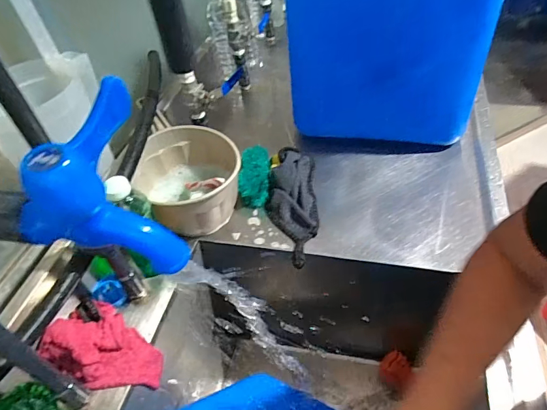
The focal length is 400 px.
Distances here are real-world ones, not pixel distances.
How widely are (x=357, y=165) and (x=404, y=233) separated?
172mm

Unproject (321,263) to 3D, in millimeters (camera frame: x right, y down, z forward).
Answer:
(73, 89, 611)

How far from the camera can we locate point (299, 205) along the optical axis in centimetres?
65.5

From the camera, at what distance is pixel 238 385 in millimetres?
600

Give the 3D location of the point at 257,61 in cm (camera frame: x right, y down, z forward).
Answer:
(-3.9, -35.9, 101.5)

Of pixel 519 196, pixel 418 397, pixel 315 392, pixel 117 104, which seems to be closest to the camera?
pixel 117 104

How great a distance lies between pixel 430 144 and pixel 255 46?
529 mm

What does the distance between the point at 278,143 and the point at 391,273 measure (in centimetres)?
53.6

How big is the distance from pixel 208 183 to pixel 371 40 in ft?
1.124

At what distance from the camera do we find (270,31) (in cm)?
107.6

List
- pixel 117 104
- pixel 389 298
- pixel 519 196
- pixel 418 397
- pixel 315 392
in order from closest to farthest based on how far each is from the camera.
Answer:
pixel 117 104
pixel 418 397
pixel 389 298
pixel 315 392
pixel 519 196

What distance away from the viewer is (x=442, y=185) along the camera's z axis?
68.0 cm

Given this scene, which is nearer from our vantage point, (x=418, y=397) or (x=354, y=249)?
(x=418, y=397)

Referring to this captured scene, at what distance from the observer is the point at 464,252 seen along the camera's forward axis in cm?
58.5

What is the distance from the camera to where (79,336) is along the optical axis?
1.676 ft

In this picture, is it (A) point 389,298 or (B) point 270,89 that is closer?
(A) point 389,298

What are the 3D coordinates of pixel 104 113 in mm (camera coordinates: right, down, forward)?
(-80, -44, 198)

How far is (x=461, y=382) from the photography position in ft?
1.212

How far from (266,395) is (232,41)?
0.676 m

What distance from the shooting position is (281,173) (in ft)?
2.257

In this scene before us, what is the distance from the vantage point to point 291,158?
28.39 inches

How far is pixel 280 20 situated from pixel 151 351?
0.969 meters

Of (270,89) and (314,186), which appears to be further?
(270,89)
